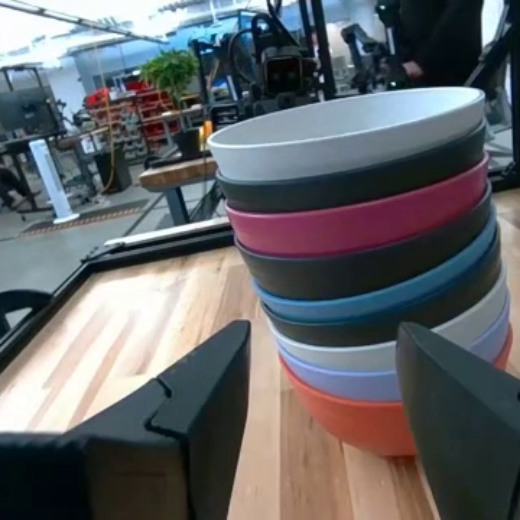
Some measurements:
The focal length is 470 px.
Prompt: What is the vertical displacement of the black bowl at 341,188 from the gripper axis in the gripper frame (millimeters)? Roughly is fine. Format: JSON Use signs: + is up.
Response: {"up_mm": 17}

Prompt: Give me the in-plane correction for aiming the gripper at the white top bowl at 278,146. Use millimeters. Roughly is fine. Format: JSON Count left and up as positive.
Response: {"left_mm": 15, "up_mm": 34}

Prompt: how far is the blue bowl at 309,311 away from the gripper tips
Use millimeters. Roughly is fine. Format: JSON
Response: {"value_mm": 133}

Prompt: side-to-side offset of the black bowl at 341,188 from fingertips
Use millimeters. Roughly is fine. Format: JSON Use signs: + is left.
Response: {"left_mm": -12}

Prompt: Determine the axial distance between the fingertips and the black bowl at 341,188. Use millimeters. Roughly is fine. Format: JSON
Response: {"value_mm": 106}

